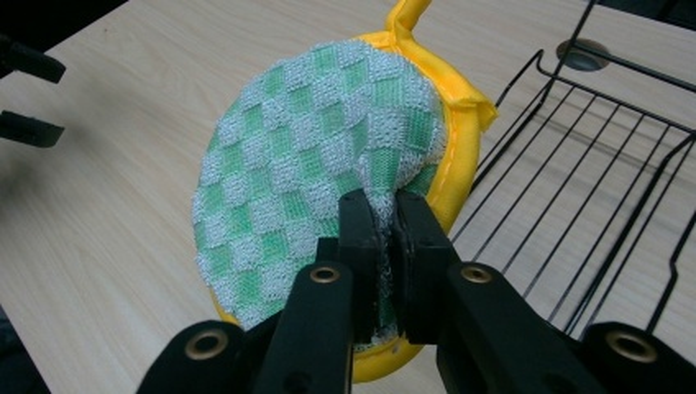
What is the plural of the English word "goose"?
Geese
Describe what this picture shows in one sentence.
A black gripper pinches a round, checkered fabric pad with yellow edging above a light wood-grain table, with a black wire rack to the right.
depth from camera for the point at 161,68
approximately 42.6 centimeters
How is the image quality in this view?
The image is fairly clear, with somewhat dim, soft lighting.
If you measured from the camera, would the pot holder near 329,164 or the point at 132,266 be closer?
the pot holder near 329,164
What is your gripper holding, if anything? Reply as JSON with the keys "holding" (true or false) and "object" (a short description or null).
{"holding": true, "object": "round green and pale checkered cloth pad with yellow trim"}
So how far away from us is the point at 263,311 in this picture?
approximately 11.7 centimeters
